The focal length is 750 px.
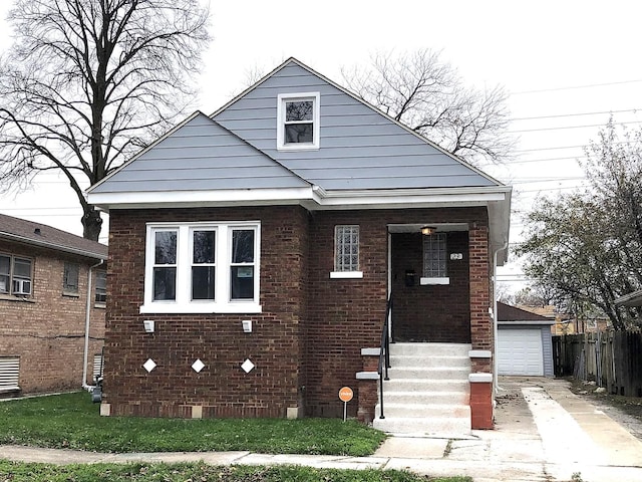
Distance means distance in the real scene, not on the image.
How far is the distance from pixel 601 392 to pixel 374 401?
10.2 metres

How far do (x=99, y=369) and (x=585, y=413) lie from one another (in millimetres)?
13324

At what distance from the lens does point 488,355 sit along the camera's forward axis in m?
12.2

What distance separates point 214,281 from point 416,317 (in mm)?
4044

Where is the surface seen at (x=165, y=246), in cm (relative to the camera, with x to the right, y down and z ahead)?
(-277, 10, 1333)

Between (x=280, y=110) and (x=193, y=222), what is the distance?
116 inches

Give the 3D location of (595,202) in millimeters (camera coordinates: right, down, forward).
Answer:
(8713, -1227, 23859)

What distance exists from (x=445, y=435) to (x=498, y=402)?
17.9 feet

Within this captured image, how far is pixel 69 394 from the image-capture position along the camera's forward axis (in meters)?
18.0

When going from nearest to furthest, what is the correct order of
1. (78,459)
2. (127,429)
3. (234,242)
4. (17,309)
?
(78,459)
(127,429)
(234,242)
(17,309)

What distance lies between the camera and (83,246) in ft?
69.0

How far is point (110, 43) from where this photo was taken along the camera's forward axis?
31812mm

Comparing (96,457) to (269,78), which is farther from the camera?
(269,78)

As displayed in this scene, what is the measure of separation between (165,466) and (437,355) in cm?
607

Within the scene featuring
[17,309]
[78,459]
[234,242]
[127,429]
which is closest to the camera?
[78,459]

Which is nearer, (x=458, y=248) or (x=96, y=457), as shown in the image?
(x=96, y=457)

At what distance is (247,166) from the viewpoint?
1308 centimetres

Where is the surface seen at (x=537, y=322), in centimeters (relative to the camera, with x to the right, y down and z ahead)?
(851, 322, 2956)

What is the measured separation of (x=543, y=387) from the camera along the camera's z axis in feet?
74.1

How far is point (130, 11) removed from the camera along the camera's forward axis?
31984mm

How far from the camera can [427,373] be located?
41.8 feet

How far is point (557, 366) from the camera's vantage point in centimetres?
3025

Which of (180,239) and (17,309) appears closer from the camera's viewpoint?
(180,239)
